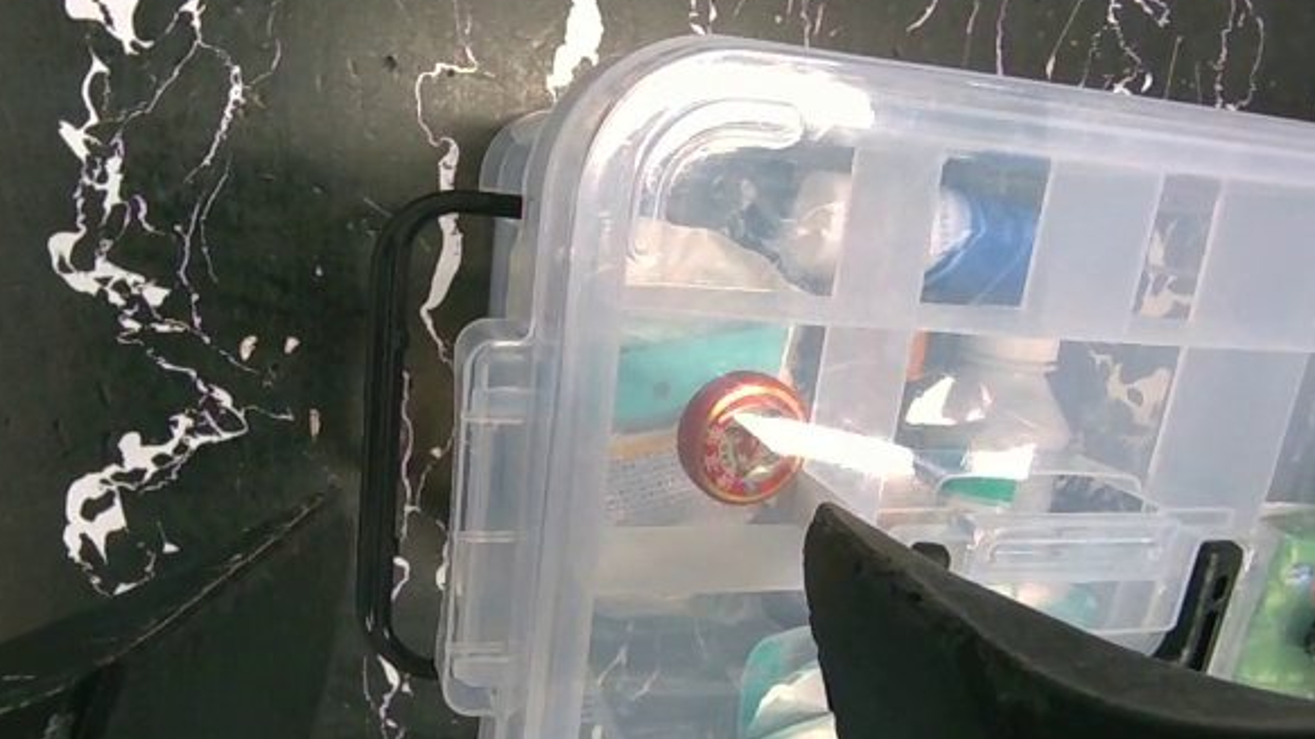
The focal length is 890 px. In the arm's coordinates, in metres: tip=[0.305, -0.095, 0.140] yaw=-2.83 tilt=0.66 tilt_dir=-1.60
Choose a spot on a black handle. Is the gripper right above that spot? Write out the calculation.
Black handle: at (385, 344)
Going straight down, the gripper lands at: (571, 517)
Offset right in the picture ≈ -0.026 m
Offset up in the picture ≈ 0.007 m
Picture right, in the arm's axes = (cos(yaw), sin(yaw)) = (cos(-2.83), sin(-2.83)) = (-0.952, -0.307)
Picture up, in the arm's axes = (-sin(yaw), cos(yaw)) = (0.307, -0.952)
Move = offset right * picture right + offset up * picture up = -0.026 * (-0.952, -0.307) + 0.007 * (0.307, -0.952) = (0.027, 0.001) m
Goal = tip + move = (0.305, -0.095) + (0.027, 0.001) = (0.332, -0.094) m
Length of the move = sqrt(0.027^2 + 0.001^2) = 0.027 m
Lined up (within 0.02 m)? 0.027 >= 0.02, so no
